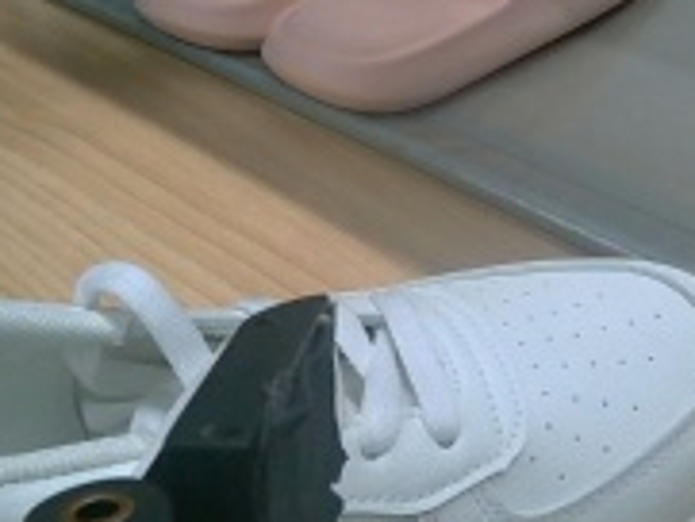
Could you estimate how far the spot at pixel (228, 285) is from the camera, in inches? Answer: 12.2 in
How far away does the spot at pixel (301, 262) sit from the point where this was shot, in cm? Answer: 31.5 cm
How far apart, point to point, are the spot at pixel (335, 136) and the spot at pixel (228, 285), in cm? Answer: 9.4 cm
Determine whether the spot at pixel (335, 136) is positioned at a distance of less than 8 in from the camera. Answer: no
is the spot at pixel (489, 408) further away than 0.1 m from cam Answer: yes
